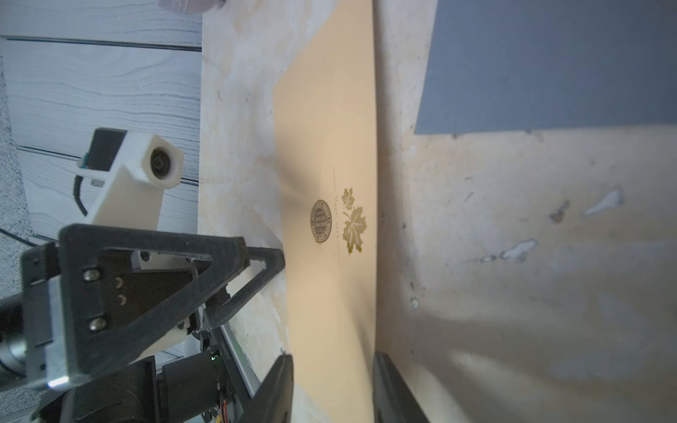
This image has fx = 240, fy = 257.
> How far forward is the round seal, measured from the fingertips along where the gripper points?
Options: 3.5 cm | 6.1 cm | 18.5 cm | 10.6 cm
6.1 cm
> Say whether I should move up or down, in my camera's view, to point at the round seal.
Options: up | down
up
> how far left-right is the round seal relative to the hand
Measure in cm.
0.8 cm to the left
